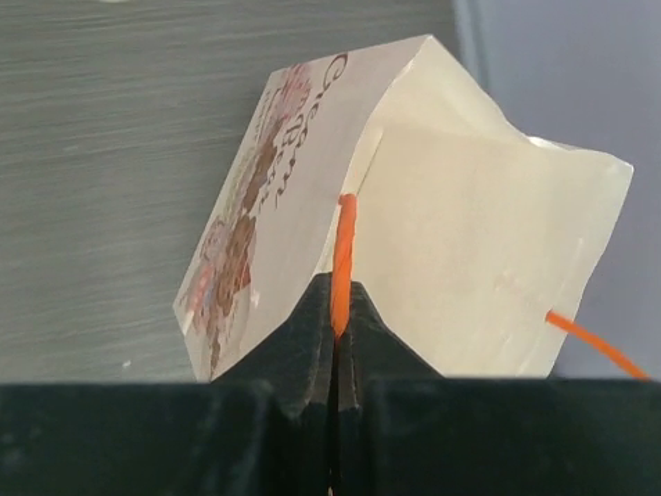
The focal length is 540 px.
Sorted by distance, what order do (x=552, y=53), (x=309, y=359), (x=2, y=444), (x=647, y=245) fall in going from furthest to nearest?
(x=552, y=53)
(x=647, y=245)
(x=309, y=359)
(x=2, y=444)

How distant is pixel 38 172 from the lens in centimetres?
46.4

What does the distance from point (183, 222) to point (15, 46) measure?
0.205m

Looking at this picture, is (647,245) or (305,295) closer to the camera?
(305,295)

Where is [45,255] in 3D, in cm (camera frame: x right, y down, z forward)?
(-24.3, 0.6, 46.7)

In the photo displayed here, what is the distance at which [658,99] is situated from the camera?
35.5cm

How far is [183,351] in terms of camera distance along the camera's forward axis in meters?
0.489

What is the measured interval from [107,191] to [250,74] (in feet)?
0.541

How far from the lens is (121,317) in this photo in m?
0.479

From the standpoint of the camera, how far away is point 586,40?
0.410 metres

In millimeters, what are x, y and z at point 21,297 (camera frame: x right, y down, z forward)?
(-261, 41, 465)

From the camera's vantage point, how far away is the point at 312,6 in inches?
19.81

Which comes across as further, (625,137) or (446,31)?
(446,31)

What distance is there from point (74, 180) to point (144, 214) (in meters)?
0.065

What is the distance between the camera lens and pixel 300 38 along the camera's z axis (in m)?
0.502

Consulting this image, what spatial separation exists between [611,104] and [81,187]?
1.438ft

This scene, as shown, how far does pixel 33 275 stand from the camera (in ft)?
1.528

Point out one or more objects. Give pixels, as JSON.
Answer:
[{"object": "paper bag", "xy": [469, 215]}]
